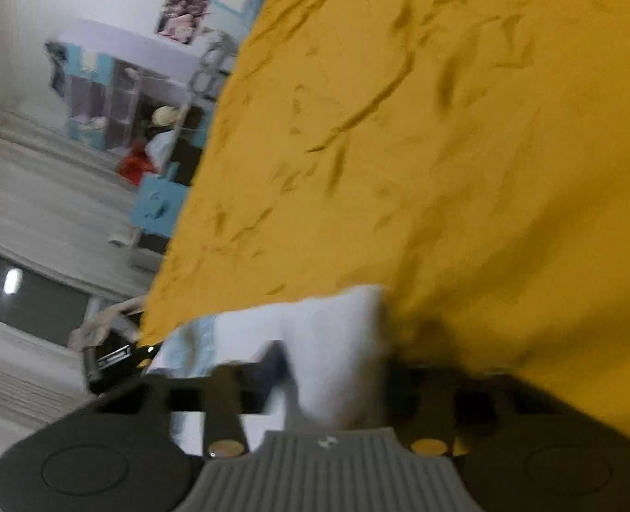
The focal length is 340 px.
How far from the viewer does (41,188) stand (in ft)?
7.396

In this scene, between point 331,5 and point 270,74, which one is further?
point 270,74

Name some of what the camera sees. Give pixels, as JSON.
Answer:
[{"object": "window", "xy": [23, 298]}]

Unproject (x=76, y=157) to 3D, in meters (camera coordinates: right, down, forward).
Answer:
(-2.157, -0.892, 2.480)

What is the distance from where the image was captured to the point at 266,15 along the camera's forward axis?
110.7cm

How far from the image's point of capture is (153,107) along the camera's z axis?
2.325 m

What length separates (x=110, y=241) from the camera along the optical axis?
252.6 centimetres

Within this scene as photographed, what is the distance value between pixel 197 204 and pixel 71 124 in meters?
2.501

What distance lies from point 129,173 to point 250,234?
9.219ft

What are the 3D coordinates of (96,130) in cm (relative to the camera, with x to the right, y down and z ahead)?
(-189.6, -109.1, 240.4)

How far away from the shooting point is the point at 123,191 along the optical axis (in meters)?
2.685

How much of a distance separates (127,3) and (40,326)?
2.496 m

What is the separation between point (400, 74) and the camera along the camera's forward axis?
0.205m

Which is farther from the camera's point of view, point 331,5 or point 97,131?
point 97,131

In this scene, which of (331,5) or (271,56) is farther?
(271,56)

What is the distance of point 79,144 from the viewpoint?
2507 mm

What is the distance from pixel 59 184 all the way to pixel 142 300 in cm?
136.9

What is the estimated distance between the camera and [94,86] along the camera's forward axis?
1967mm
